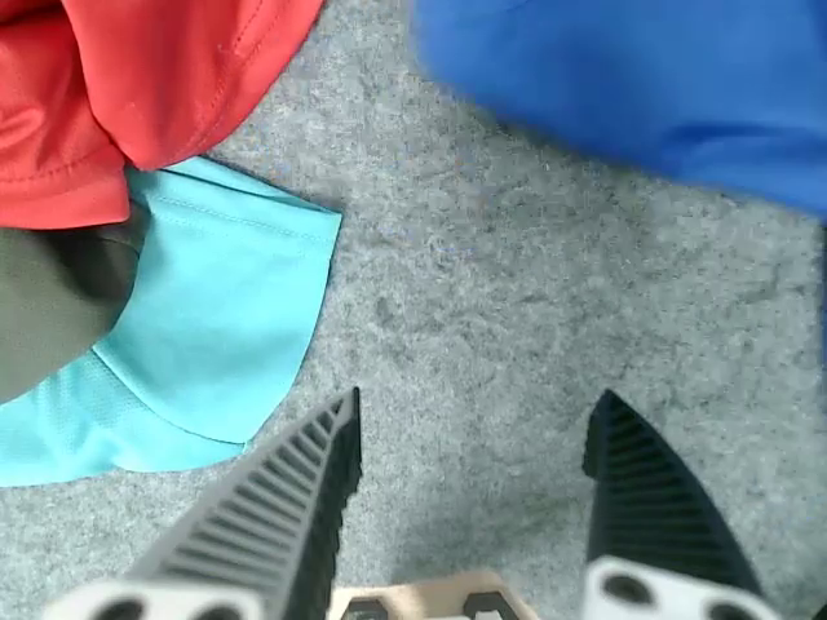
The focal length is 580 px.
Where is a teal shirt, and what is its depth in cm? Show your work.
Pixel: (206, 322)
Opposite edges: (101, 472), (266, 184)
Size in pixels = sqrt((266 - 101)^2 + (472 - 184)^2) = 332 px
Actual size ≈ 12.8 cm
Depth = focal length * actual size / size in pixels = 580 * 12.8 / 332 = 22.4 cm
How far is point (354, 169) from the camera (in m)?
0.219
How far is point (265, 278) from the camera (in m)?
0.219
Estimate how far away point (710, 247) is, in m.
0.229
